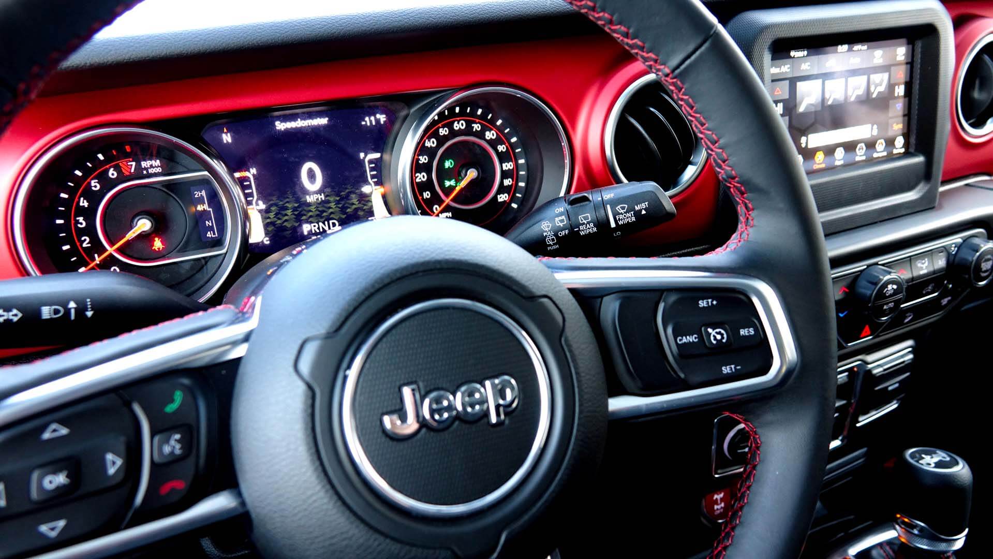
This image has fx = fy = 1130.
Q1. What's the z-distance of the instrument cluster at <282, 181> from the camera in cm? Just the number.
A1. 66.9

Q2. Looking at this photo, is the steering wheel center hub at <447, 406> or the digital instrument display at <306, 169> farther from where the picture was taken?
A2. digital instrument display

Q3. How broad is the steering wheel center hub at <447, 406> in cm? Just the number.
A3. 8.9

